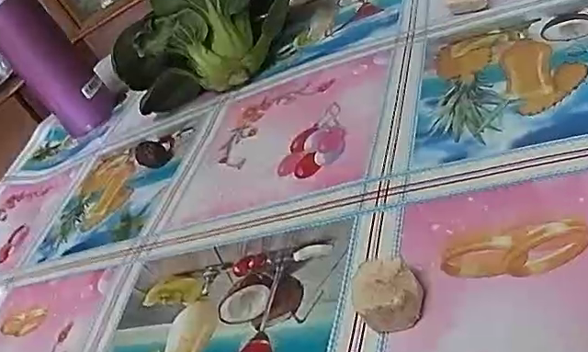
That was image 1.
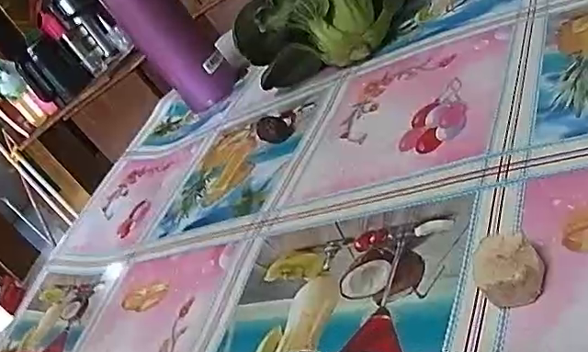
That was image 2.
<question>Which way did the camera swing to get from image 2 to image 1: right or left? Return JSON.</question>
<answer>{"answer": "right"}</answer>
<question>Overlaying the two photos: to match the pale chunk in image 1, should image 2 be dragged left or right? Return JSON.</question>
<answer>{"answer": "left"}</answer>
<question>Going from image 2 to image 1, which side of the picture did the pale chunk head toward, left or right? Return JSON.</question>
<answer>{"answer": "left"}</answer>
